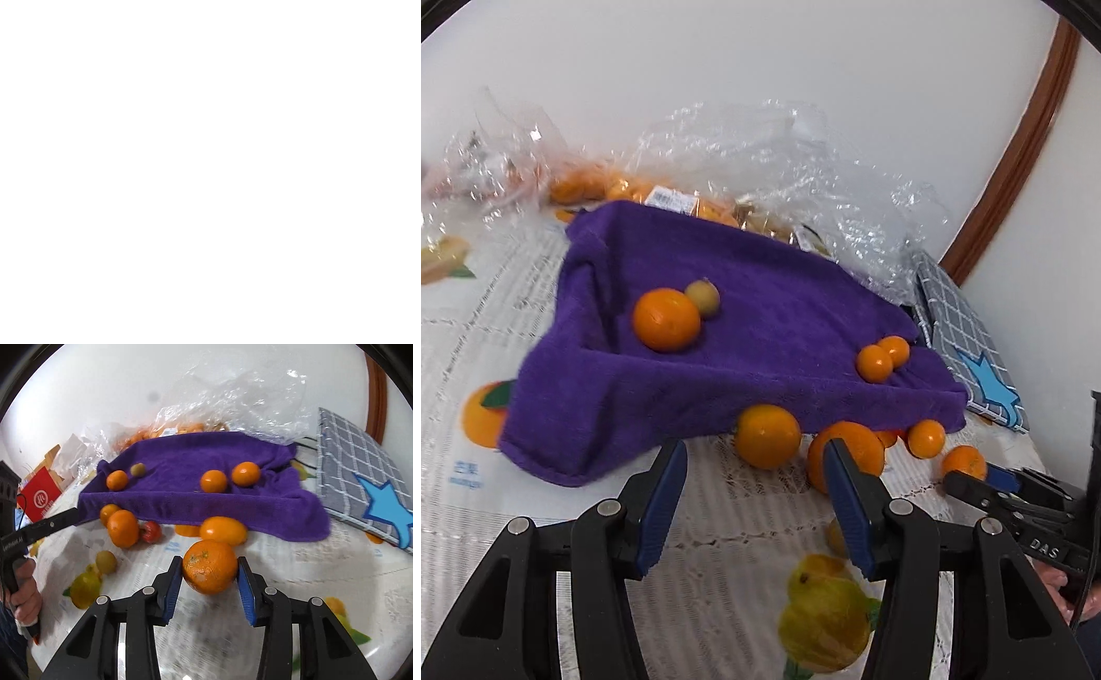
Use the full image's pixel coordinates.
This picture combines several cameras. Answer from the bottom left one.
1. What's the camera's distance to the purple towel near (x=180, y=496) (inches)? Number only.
6
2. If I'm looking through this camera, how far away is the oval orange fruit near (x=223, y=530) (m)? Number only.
0.14
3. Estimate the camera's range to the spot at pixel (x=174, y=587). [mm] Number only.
90
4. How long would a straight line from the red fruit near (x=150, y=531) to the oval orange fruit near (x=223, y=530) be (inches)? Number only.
3
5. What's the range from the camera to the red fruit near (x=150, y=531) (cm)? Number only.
16
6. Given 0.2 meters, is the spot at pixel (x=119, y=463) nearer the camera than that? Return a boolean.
false
